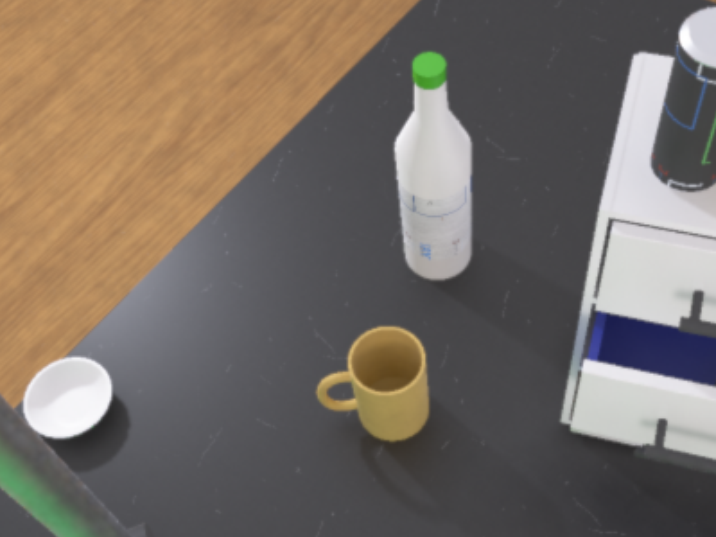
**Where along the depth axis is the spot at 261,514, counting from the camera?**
1.02m

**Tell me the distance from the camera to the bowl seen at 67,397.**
1.11m

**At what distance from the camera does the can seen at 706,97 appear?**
0.65m

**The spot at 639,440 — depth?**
0.88m

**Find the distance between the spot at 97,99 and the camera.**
2.48m

